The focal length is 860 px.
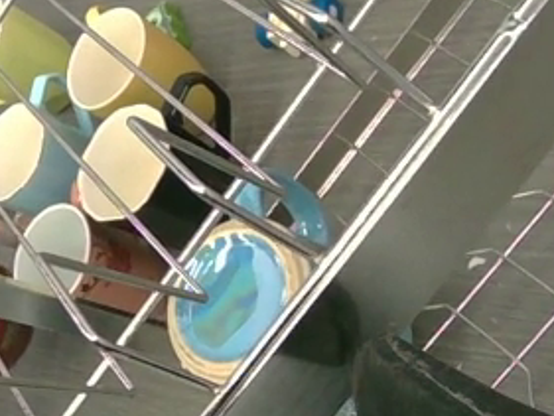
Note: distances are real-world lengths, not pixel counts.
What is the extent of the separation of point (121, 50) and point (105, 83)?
0.027 meters

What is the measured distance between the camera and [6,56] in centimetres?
71.6

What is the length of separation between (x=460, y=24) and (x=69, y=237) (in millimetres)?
295

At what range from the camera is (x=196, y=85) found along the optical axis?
0.583 m

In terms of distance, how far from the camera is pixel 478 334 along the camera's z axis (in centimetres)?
51.8

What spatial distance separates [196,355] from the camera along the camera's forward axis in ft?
1.349

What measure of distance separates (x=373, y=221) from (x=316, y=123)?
19.44 inches

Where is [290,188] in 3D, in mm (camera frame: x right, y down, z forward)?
(6, -11, 502)

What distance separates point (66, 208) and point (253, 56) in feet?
0.646

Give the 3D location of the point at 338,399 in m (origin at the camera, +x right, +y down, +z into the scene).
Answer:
(0.011, 0.035, 0.160)

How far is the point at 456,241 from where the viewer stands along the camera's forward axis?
15.4cm

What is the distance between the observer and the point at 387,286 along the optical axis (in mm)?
150

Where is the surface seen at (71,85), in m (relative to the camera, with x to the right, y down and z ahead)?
(-0.157, -0.094, 0.642)

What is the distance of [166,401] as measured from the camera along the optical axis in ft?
2.057

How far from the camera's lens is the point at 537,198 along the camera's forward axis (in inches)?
20.58

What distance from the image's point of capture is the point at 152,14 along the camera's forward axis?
745 millimetres

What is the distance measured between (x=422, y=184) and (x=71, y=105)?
0.570m
